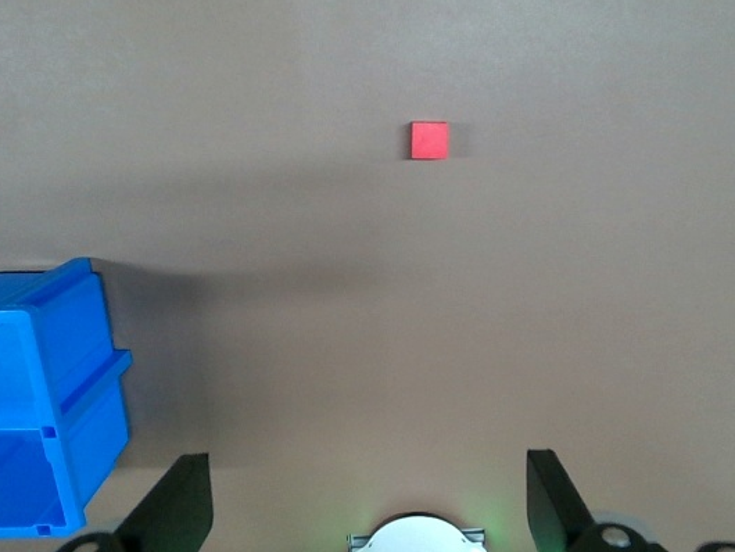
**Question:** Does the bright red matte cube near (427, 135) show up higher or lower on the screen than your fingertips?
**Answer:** higher

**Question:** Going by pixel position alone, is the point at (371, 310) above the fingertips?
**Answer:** yes

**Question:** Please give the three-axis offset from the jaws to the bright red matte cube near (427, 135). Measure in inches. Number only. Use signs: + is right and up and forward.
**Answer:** 1.4, 5.7, 15.2

